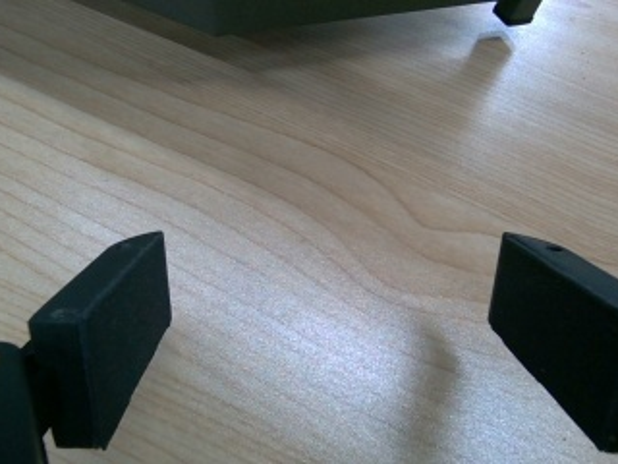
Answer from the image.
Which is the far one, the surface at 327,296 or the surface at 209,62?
The surface at 209,62.
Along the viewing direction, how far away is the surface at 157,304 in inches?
3.5 in.
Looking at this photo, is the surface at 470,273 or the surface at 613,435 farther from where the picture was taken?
The surface at 470,273.
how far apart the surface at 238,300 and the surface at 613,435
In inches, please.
4.3 in.
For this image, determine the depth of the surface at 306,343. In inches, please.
5.7 in.
